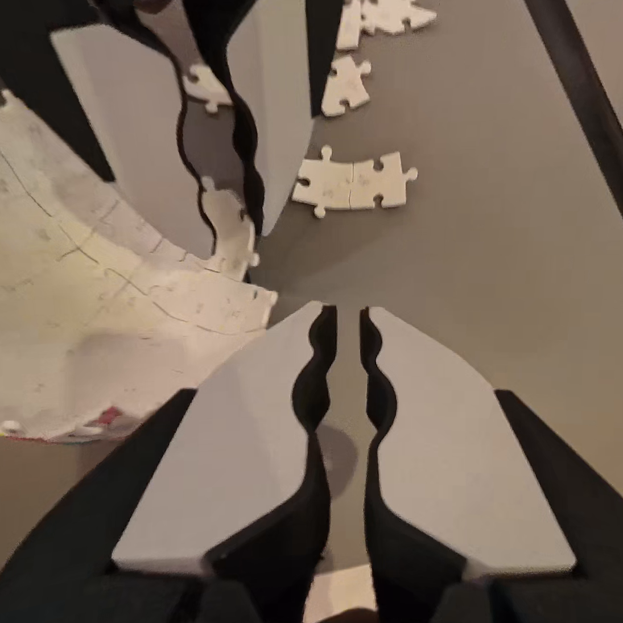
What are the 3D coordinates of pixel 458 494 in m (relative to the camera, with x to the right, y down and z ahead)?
(0.024, 0.029, 0.069)

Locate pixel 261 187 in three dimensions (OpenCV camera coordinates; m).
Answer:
(-0.017, -0.044, 0.177)

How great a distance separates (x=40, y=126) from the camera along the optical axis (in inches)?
7.64

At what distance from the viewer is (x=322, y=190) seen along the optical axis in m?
0.24

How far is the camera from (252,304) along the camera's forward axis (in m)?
0.19

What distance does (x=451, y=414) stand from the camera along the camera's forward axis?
0.09 metres

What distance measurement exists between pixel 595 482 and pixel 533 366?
164mm

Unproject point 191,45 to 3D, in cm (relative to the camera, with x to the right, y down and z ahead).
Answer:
(-6.3, -14.1, 26.7)

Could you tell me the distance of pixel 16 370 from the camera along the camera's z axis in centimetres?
17.6

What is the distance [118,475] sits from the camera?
0.08m

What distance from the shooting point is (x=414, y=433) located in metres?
0.08

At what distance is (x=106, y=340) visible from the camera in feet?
0.68

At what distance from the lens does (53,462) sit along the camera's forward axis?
21.2 cm

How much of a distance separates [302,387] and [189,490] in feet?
0.10
